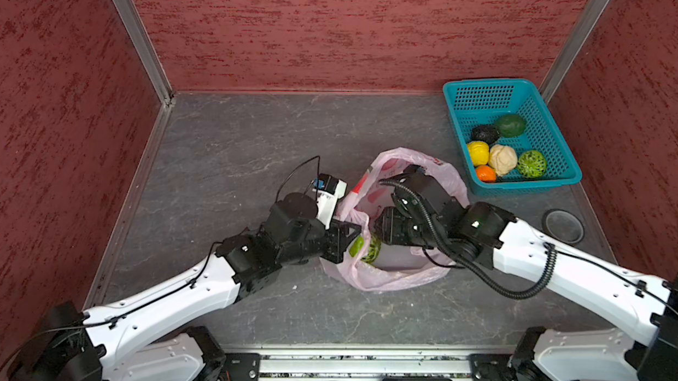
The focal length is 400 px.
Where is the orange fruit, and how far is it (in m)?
(484, 172), 0.992 m
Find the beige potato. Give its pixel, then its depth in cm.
(503, 158), 101.7 cm
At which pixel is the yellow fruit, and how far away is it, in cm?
(480, 152), 102.8 cm
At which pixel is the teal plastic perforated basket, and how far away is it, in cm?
(508, 135), 111.4 cm
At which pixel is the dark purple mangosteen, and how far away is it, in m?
(483, 133), 1.083 m
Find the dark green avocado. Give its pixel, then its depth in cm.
(510, 124), 109.5 cm
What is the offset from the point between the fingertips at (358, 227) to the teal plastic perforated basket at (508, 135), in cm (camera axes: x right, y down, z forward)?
44.0, -17.6, 34.2
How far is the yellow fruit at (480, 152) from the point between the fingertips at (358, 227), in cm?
43.8
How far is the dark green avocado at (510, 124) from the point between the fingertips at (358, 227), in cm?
58.1
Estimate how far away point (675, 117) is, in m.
0.797
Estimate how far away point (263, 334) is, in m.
0.800
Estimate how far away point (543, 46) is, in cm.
114.4
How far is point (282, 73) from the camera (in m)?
1.216
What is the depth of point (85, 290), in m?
0.890
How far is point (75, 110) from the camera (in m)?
0.844
